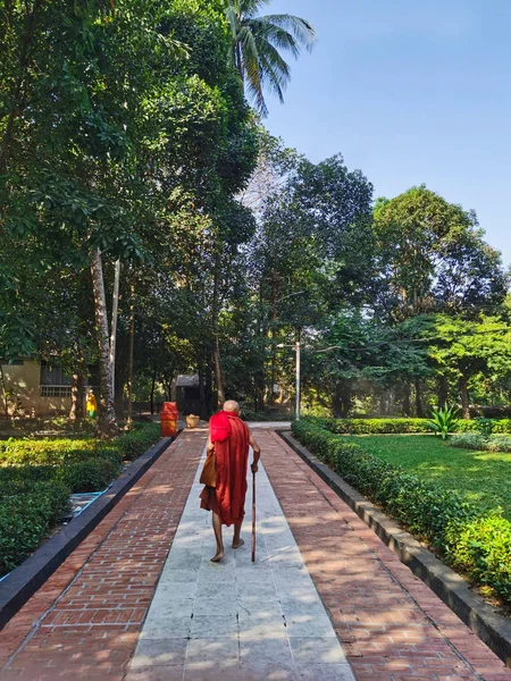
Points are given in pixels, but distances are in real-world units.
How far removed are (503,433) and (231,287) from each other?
14.8 metres

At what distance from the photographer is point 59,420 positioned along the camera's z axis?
69.9 ft

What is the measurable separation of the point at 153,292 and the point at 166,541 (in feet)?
55.9

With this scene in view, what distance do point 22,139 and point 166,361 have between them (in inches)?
850

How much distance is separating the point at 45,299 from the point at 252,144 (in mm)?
16098

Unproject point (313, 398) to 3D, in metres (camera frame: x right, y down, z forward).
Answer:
(4.54, 4.54, 38.50)

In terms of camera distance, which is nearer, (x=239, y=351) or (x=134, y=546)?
(x=134, y=546)

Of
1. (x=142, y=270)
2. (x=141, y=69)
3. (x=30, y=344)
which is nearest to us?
(x=30, y=344)

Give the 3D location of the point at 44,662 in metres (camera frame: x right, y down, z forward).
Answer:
(-1.33, 2.04, 3.14)

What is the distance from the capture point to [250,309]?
27.9 m

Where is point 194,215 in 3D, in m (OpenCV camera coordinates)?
(-2.53, -5.23, 20.67)

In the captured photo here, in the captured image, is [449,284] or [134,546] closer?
[134,546]

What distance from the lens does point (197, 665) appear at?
10.0ft

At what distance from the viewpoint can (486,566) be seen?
13.1 ft

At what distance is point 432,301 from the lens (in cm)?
3294

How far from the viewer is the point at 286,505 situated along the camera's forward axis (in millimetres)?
7273

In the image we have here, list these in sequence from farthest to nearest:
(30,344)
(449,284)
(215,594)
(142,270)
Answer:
(449,284) > (142,270) > (30,344) > (215,594)

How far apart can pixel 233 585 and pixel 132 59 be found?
8422 millimetres

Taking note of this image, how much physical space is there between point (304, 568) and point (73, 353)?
10.5 meters

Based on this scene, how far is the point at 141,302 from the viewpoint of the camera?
21297mm

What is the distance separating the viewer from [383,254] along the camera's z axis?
104 feet

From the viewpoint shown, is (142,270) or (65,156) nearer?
(65,156)

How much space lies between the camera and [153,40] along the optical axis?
8.66m
